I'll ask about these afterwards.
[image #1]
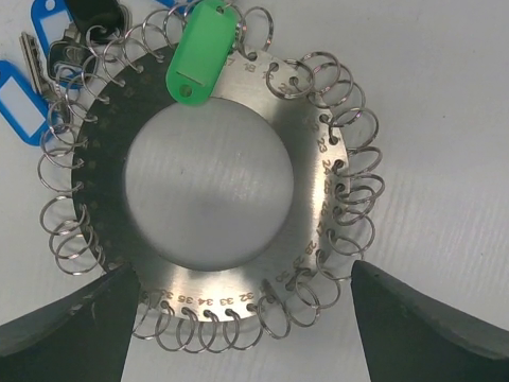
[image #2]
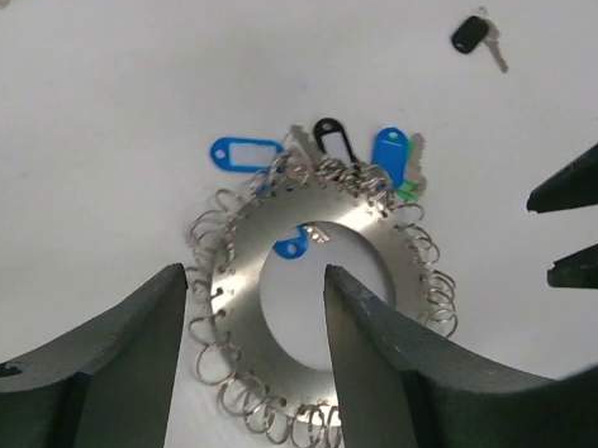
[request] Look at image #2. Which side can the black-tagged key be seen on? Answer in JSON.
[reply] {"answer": "right"}
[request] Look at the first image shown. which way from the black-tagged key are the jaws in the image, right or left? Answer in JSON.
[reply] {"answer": "right"}
